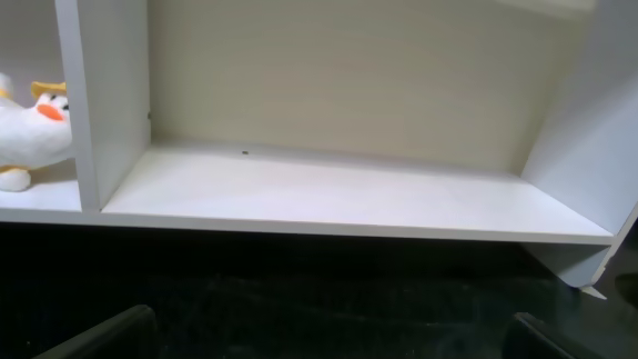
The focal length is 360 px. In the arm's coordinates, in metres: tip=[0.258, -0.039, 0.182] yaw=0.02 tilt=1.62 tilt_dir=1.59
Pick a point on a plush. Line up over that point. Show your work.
Plush: pixel (23, 133)
Going straight down, the gripper lands: below the picture
Gap right in the picture ≈ -0.246 m
Gap up in the picture ≈ 0.203 m
Picture right, in the arm's axes = (cos(yaw), sin(yaw)) = (cos(0.02), sin(0.02)) = (1.000, 0.020)
Picture up, in the arm's axes = (-sin(yaw), cos(yaw)) = (-0.020, 1.000)
Move = gap right × picture right + gap up × picture up = -0.246 × (1.000, 0.020) + 0.203 × (-0.020, 1.000) = (-0.250, 0.198) m
New position = tip + move = (0.258, -0.039) + (-0.250, 0.198) = (0.008, 0.159) m
Length of the move = √((-0.250)² + 0.198²) = 0.319 m
Already lined up (within 0.02 m)? 0.319 ≥ 0.02, so no
